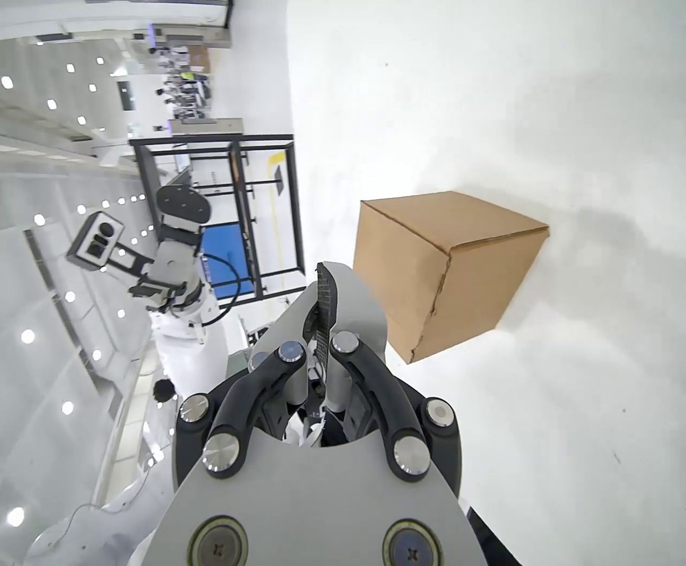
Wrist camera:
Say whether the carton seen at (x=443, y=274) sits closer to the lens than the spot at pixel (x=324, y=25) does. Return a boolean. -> true
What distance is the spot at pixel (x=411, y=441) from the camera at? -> 6.0 cm from the camera.
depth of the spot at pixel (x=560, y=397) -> I'd estimate 16.6 cm.
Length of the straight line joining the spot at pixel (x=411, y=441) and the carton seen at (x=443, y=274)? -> Looks like 8.8 cm.
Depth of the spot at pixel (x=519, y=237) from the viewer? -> Roughly 14.3 cm from the viewpoint.
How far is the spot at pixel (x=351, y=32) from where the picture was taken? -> About 26.9 cm.
